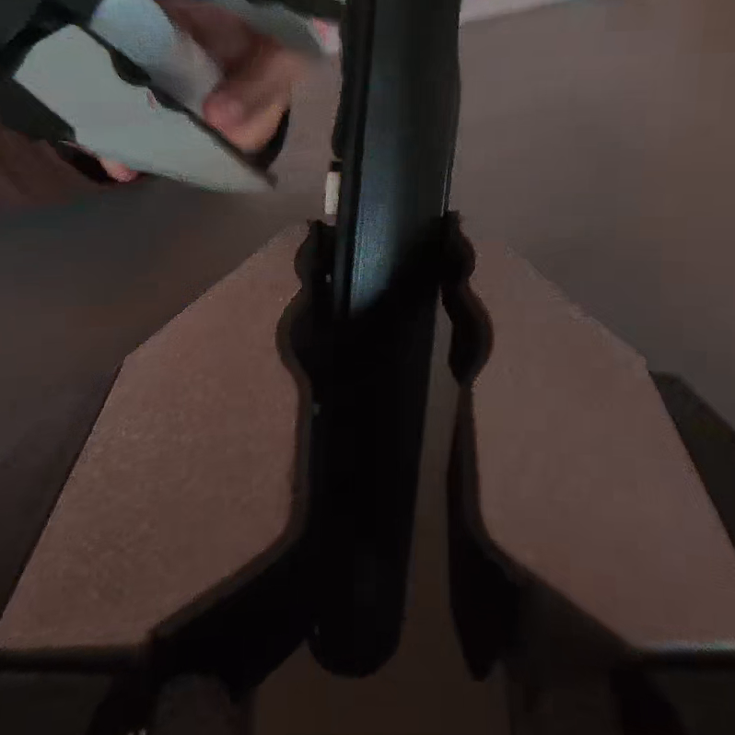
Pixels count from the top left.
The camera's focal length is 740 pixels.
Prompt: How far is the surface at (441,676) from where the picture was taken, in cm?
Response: I'd say 20.8 cm.

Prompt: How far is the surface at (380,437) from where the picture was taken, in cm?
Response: I'd say 12.8 cm.

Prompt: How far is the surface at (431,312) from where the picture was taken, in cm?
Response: I'd say 12.9 cm.

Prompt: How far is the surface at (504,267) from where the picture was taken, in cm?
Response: I'd say 11.5 cm.

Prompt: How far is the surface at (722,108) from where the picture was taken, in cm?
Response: I'd say 29.6 cm.

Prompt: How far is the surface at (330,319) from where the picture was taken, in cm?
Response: I'd say 12.5 cm.

